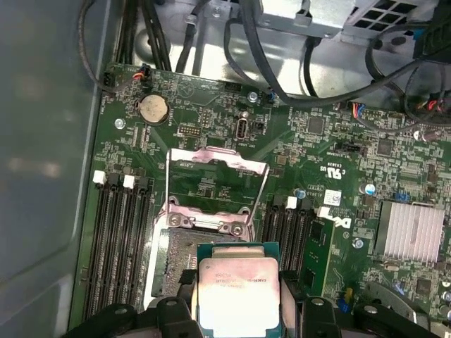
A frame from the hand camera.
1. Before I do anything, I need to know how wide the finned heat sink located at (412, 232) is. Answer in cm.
4.9 cm
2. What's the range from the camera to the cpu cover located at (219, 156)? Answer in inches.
8.2 in
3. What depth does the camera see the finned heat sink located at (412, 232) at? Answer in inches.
8.3 in
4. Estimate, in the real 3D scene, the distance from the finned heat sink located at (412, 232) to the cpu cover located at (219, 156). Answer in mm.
159 mm
